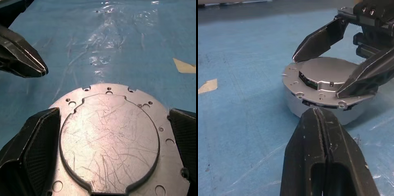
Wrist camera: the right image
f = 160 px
<question>Can you tell if the motor housing at <301, 104> is closer to the camera than the point at <254, 51>? True or false?</question>
<answer>true</answer>
<question>Can you tell if the point at <289, 28> is closer to the camera than the point at <281, 137>? True or false?</question>
<answer>false</answer>
<question>Can you tell if the point at <268, 137> is closer to the camera than the point at <207, 81>? True or false?</question>
<answer>true</answer>
<question>Can you tell if the point at <223, 69> is closer to the camera than the point at <290, 36>? True or false?</question>
<answer>true</answer>
<question>Between the point at <268, 137> and the motor housing at <301, 104>, how far is it?</question>
<answer>about 4.5 centimeters</answer>
